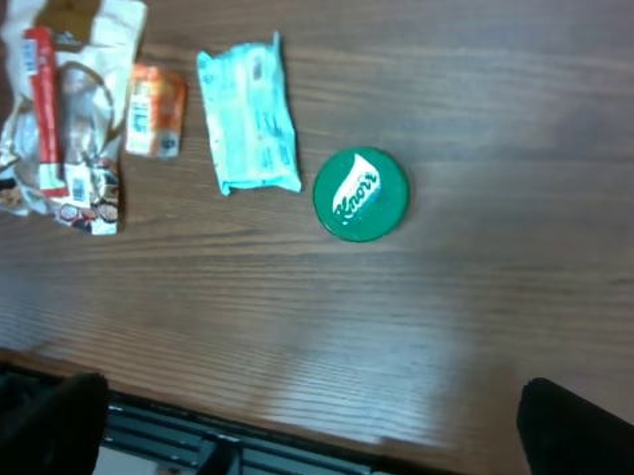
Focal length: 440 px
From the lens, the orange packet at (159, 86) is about 36.0 centimetres away.
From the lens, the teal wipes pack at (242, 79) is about 36.5 centimetres away.
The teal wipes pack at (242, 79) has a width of 7.2 centimetres.
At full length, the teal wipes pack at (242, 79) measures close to 12.2 centimetres.
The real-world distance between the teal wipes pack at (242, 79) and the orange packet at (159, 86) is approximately 6.9 centimetres.
